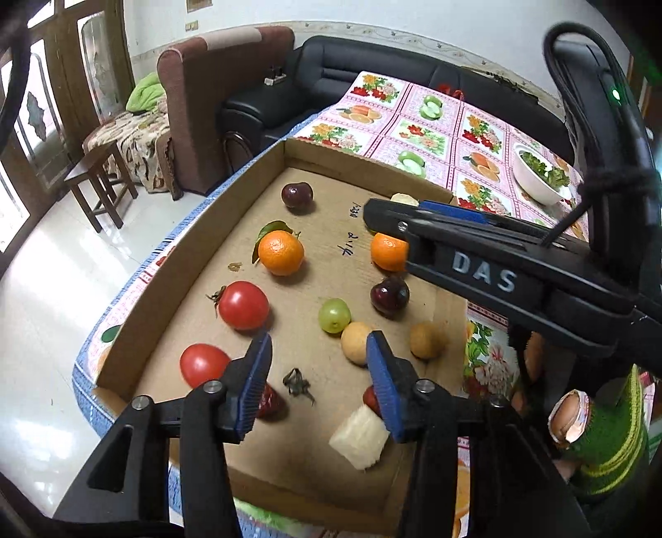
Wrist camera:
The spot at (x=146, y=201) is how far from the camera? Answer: around 138.6 centimeters
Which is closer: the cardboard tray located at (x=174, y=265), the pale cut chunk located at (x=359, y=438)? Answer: the pale cut chunk
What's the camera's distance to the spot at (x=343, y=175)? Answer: around 27.3 centimeters
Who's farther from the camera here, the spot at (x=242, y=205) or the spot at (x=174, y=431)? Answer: the spot at (x=242, y=205)
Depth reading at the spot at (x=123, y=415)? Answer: around 5.4 centimeters
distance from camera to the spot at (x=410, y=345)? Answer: around 16.8 centimeters
